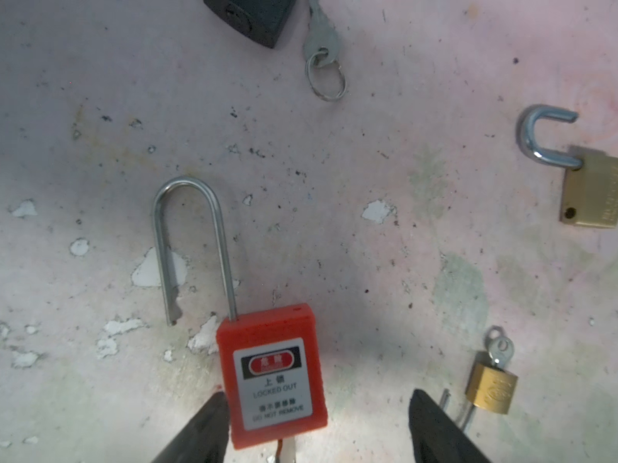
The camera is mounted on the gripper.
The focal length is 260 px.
Please determine how far apart the black padlock located at <252, 16> and the small brass padlock located at <491, 387> are. Measure in cm. A rough figure will do.
Answer:
19
Which is nearer in depth, the small brass padlock located at <491, 387> or the red padlock located at <272, 376>?
Answer:
red padlock
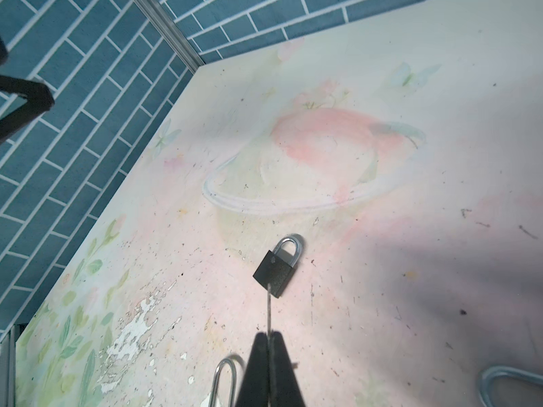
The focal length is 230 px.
Please determine how far apart pixel <236, 198> and the lock located at <273, 275> are. Measure in cm. A rough figure will do.
Answer:
12
Which is nearer in depth, pixel <457, 19> or the lock located at <273, 275>?
Answer:
lock located at <273, 275>
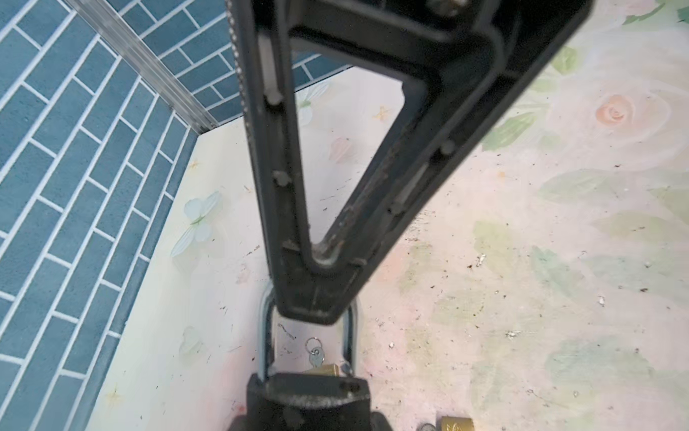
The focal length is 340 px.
Please determine how far apart the black padlock located at <307, 399> and pixel <478, 66> are. Measure in cm. A rough figure will do.
Answer:
8
Which is nearer in depth, pixel <428, 334> or the black padlock located at <307, 399>?
Answer:
black padlock located at <307, 399>
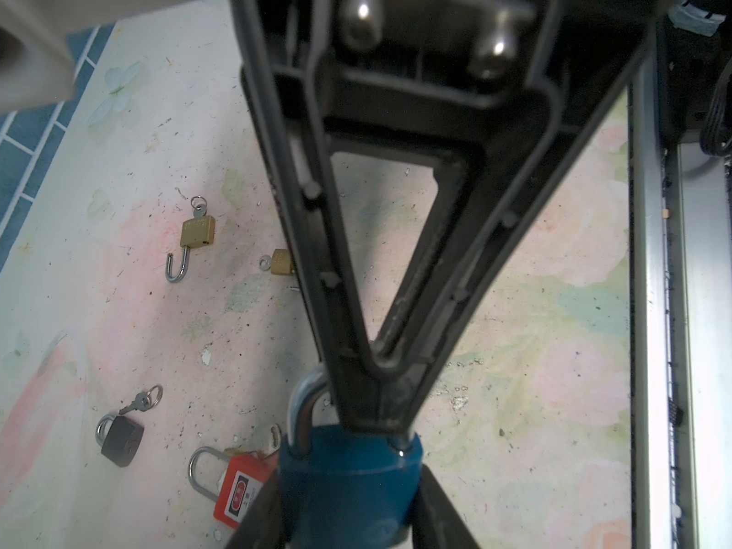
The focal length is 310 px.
Please determine how far apart the steel shackle located at <302, 408> and the open brass padlock located at <197, 231> are. Measure in cm. A rough figure will do.
Answer:
29
Which is nearer in depth, pixel <607, 349> or pixel <65, 524>?
Answer:
pixel <607, 349>
